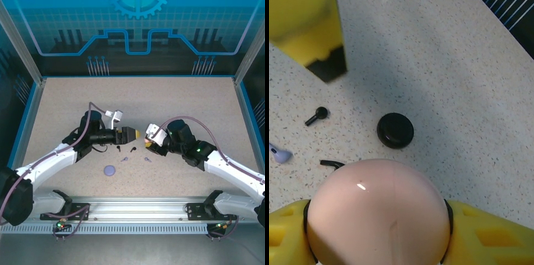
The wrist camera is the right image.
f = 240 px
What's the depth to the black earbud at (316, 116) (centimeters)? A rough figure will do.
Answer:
Somewhere near 29 centimeters.
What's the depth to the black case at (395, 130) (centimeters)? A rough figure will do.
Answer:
Somewhere near 30 centimeters.
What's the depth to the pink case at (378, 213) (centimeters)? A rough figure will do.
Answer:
Somewhere near 7 centimeters.
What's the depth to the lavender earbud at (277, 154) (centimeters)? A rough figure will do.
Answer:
Somewhere near 25 centimeters.
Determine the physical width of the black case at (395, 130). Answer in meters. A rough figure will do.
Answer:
I'd estimate 0.05 meters.
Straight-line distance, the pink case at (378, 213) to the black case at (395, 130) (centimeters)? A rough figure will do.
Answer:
Just about 23 centimeters.
